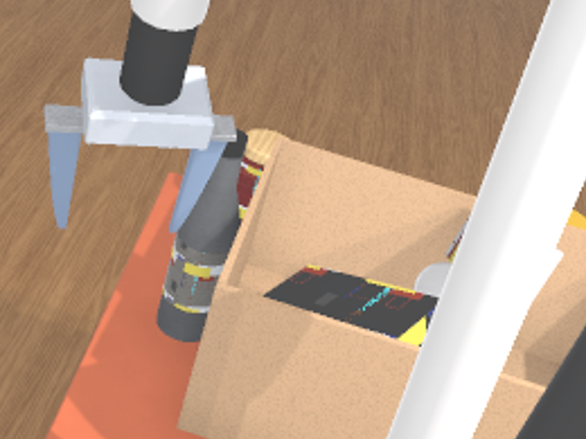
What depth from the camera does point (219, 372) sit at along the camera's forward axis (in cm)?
87.2

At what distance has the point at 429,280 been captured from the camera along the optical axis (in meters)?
1.052

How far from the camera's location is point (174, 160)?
2.720 m

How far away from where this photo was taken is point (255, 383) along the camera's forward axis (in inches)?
34.33

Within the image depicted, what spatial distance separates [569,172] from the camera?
500mm

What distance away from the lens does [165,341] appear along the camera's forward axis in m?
1.014

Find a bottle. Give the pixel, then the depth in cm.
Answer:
[201,248], 95.9 cm
